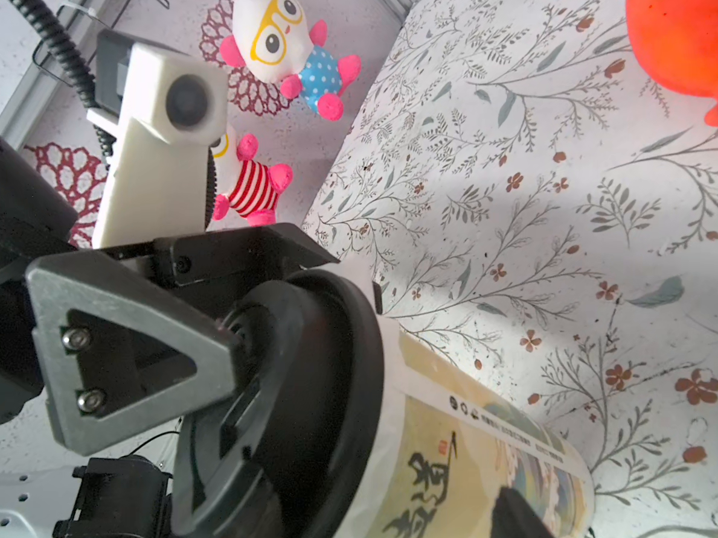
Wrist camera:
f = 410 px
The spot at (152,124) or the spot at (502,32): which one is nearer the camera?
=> the spot at (152,124)
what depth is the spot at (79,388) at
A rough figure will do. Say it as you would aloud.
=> fourteen centimetres
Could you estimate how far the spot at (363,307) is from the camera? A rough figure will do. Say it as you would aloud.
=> twelve centimetres
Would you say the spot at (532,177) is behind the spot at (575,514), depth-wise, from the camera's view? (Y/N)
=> Y
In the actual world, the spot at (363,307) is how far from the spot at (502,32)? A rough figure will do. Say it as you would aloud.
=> forty-five centimetres
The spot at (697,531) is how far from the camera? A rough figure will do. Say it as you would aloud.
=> seventeen centimetres
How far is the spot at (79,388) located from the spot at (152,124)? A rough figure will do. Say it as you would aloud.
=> nine centimetres
